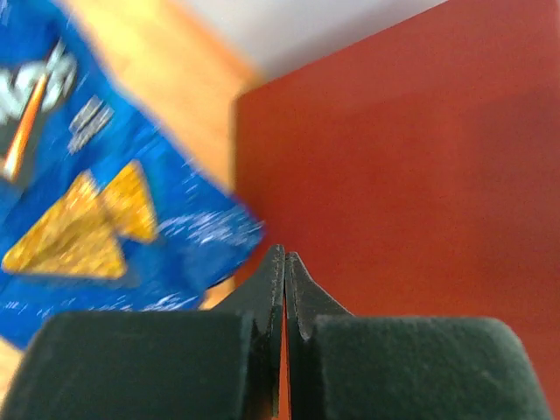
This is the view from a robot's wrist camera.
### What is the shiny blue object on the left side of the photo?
A snack packet

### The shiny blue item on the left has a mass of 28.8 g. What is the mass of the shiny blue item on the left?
28.8 g

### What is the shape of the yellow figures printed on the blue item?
Roughly triangular

### How much extra depth does the surface at column 221, row 114 have over the blue packet at column 79, row 201? Measure in mm.
124

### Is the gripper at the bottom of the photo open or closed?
Closed

### Tell me the distance from the viewpoint to the surface at column 258, row 121. Measure in mm.
310

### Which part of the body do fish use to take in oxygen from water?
Fish generally use their gills to take in oxygen from water.

